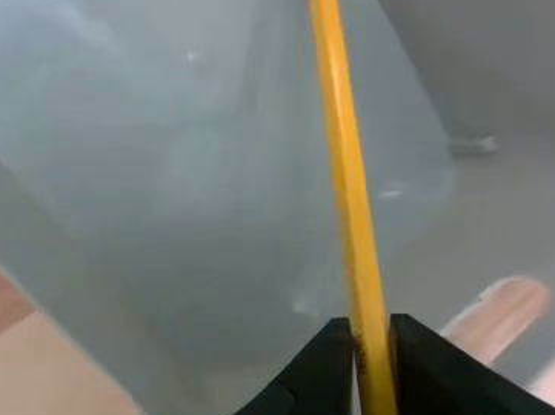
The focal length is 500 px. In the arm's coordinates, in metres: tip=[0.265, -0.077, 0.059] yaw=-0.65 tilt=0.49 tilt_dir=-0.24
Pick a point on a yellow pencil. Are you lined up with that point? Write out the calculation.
Yellow pencil: at (345, 185)
Where the gripper would land: (268, 280)
Error right in the picture ≈ -0.004 m
Error up in the picture ≈ 0.033 m
Picture right, in the arm's axes = (cos(yaw), sin(yaw)) = (cos(-0.65), sin(-0.65)) = (0.796, -0.605)
Picture up, in the arm's axes = (-sin(yaw), cos(yaw)) = (0.605, 0.796)
Move = error right · picture right + error up · picture up = -0.004 · (0.796, -0.605) + 0.033 · (0.605, 0.796) = (0.017, 0.029) m
Goal = tip + move = (0.265, -0.077) + (0.017, 0.029) = (0.282, -0.048) m
Distance to move = √(0.017² + 0.029²) = 0.034 m
Lined up (within 0.02 m)? 0.034 ≥ 0.02, so no
